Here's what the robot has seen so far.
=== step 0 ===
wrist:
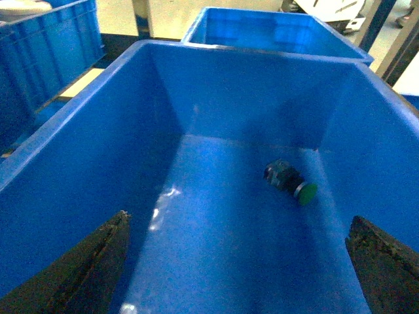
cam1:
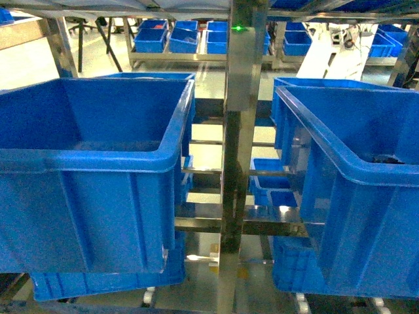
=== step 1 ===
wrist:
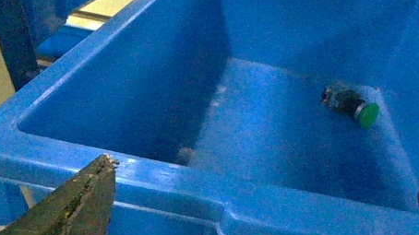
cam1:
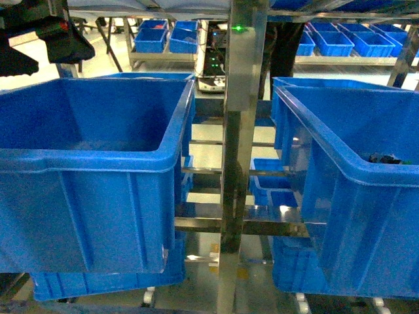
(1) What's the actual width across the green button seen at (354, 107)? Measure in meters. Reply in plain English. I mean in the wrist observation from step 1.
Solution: 0.039 m, roughly.
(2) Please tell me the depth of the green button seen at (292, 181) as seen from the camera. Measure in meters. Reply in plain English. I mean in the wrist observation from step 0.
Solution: The green button seen at (292, 181) sits about 0.391 m away.
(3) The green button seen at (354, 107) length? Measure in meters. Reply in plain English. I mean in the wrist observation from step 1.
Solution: Best guess, 0.080 m.
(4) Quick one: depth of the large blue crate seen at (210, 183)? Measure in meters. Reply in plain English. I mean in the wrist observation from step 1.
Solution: It's about 0.155 m away.
